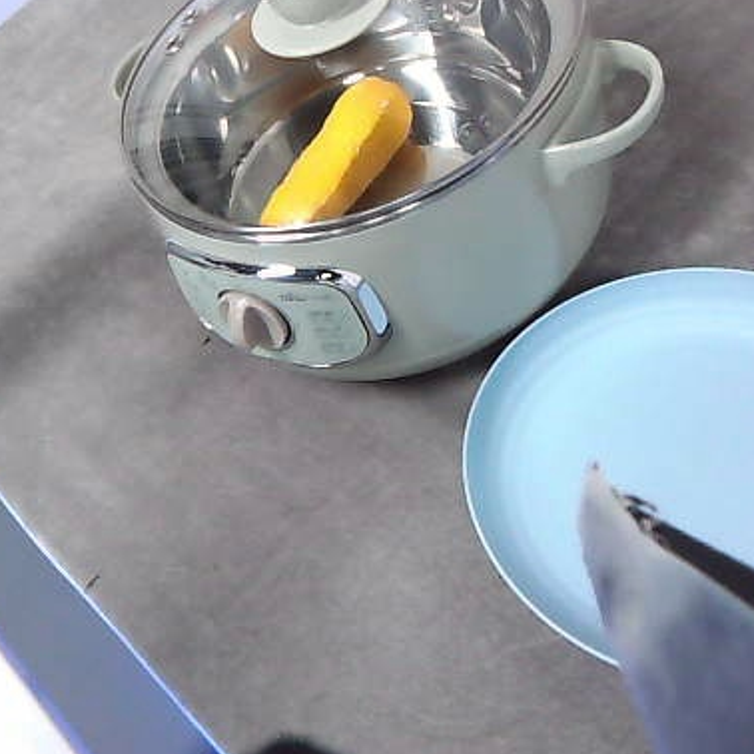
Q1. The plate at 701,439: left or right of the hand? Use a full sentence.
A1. Aligning the TCP with the plate at 701,439 requires a shift to the right.

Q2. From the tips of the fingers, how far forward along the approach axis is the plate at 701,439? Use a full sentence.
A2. Moving straight along its axis, the tool tip reaches the level of the plate at 701,439 after 0.248 m.

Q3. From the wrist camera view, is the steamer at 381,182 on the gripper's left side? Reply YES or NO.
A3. NO

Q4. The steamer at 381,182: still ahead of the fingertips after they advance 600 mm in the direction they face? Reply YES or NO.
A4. NO

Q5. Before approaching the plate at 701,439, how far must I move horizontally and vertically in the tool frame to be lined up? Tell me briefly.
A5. Move the gripper 0.192 m right and 0.119 m down.

